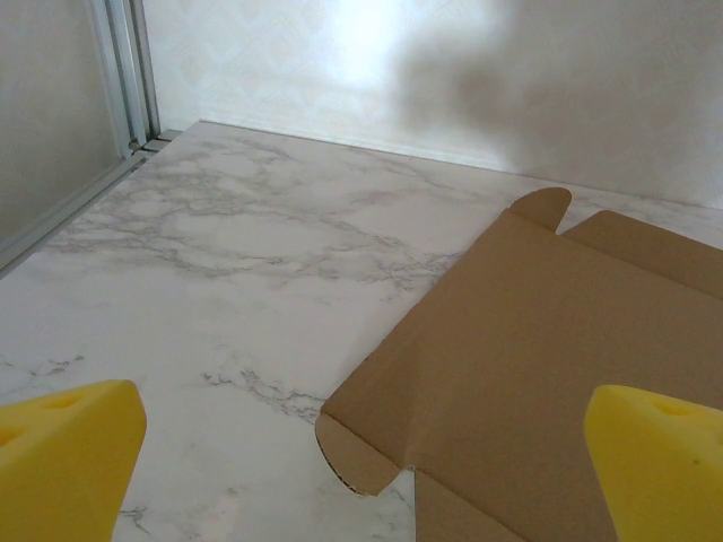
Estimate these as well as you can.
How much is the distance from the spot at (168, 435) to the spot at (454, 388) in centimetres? The distance from the spot at (168, 435) to the spot at (454, 388) is 14.4 cm.
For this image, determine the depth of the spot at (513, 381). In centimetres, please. The camera is separated from the spot at (513, 381) by 25.0 cm.
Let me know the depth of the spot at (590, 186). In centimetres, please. Relative to the camera, the spot at (590, 186) sits at a depth of 48.3 cm.
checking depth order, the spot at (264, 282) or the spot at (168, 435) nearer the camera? Of the spot at (264, 282) and the spot at (168, 435), the camera is closer to the spot at (168, 435).
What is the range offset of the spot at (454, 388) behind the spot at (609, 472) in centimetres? Compared with the spot at (609, 472), the spot at (454, 388) is farther from the lens by 15.2 cm.
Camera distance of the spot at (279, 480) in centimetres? Looking through the camera, the spot at (279, 480) is about 18.9 cm away.
